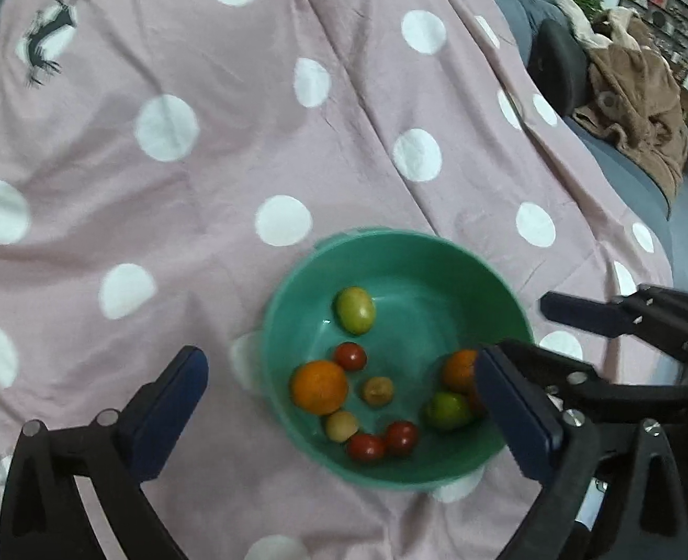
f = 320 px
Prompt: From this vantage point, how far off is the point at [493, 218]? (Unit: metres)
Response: 0.394

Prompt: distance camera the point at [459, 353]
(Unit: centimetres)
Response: 26.5

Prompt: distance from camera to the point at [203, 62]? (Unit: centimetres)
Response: 24.3

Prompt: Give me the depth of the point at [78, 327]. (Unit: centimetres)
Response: 25.3

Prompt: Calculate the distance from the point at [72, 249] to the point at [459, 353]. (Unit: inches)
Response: 15.4

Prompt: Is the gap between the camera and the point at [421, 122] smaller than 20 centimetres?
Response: no

